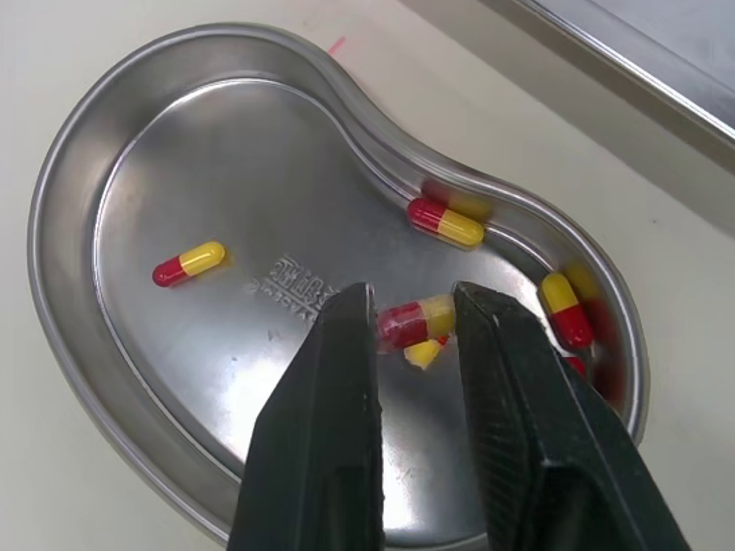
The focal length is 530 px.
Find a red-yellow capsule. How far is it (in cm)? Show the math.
Pixel: (203, 256)
Endpoints: (154, 280), (223, 248)
Span in pixels = sqrt((223 - 154)^2 + (280 - 248)^2) = 76 px
True span: about 2.3 cm
Depth = focal length * true span / span in pixels = 530 * 2.3 / 76 = 16.0 cm
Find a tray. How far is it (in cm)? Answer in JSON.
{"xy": [228, 134], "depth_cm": 17.0}
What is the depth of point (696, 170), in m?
0.147
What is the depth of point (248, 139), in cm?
16.8
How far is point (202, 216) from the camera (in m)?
0.166
